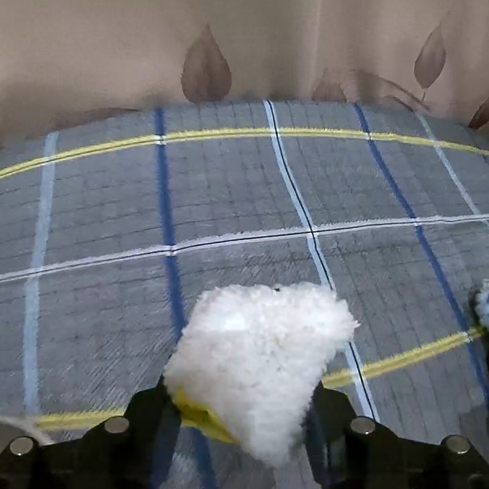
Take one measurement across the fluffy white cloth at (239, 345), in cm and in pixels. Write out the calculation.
Physical size ≈ 4.4 cm
Opposite edges: (190, 320), (315, 385)
Apparent size = sqrt((315 - 190)^2 + (385 - 320)^2) = 141 px
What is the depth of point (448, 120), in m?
0.35
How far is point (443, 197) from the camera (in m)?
0.28
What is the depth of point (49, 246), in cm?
21.5
